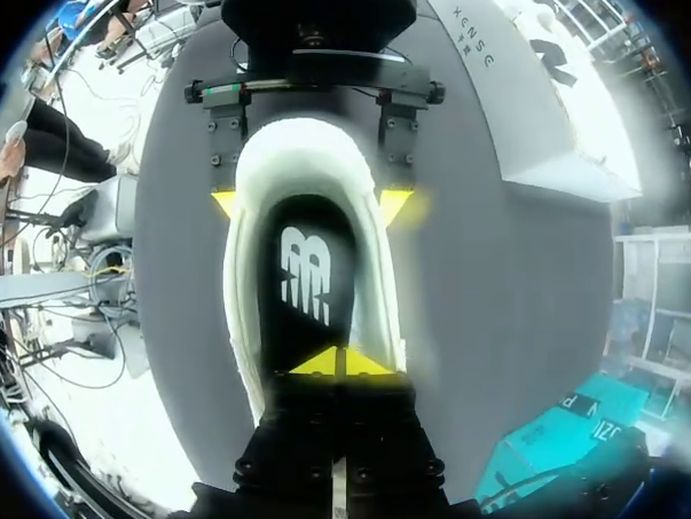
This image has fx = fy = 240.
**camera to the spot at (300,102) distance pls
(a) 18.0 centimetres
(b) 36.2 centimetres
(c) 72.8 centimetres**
(a) 18.0 centimetres

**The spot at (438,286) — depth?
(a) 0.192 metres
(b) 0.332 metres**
(a) 0.192 metres

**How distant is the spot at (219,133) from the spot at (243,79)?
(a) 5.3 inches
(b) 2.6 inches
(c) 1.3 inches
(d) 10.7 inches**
(c) 1.3 inches

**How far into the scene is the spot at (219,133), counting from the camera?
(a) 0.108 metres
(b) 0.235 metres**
(a) 0.108 metres

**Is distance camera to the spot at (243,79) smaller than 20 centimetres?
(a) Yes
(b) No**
(a) Yes

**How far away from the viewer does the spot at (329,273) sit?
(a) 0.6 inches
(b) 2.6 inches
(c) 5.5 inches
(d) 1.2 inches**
(c) 5.5 inches

